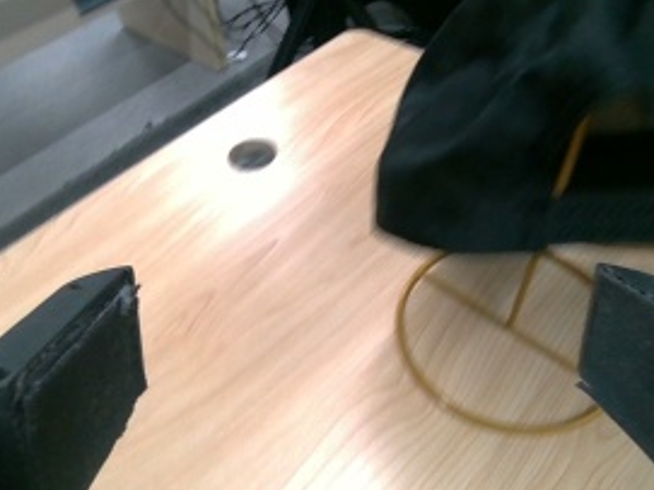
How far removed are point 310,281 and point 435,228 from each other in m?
0.22

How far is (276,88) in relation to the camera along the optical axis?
600mm

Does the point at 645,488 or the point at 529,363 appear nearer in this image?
the point at 645,488

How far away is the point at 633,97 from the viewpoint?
164 mm

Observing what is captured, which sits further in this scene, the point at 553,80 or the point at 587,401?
the point at 587,401

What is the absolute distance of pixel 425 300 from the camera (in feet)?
1.31

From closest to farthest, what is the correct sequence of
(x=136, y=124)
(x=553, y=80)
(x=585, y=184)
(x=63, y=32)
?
(x=553, y=80), (x=585, y=184), (x=63, y=32), (x=136, y=124)

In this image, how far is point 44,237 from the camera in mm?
474

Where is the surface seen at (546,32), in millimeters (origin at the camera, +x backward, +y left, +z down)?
(-191, -78, -75)

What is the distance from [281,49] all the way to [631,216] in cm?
143.6

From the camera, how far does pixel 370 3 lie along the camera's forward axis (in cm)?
171.7

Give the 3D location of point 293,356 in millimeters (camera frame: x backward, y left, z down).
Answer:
(-377, 25, 80)

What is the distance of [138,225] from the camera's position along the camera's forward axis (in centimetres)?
47.5

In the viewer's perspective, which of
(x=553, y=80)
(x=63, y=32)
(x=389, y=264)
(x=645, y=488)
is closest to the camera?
(x=553, y=80)

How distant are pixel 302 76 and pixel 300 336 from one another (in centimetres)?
34.7

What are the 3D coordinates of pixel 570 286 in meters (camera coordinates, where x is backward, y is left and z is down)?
(-0.399, -0.182, 0.031)

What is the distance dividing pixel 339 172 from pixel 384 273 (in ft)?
0.42

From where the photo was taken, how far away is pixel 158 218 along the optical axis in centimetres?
47.9

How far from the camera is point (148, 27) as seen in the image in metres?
1.86

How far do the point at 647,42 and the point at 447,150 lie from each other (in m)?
0.07

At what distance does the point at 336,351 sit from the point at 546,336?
0.15 m

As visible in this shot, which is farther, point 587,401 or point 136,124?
point 136,124

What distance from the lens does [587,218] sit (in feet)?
0.61
